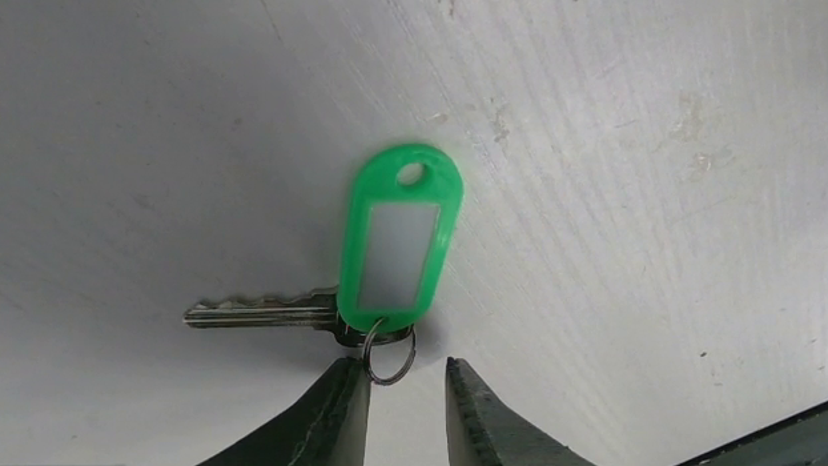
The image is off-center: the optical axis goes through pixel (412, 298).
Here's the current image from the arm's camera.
### From the gripper camera's point of view, where exactly is the key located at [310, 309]? Please answer with x, y, z in millimetres using the axes x right, y down, z forward.
-22, 3, 130

### Suppose the camera sits at the origin with axes x right, y down, z forward. Where, in millimetres, is the bright green plastic tag?
-1, -18, 113

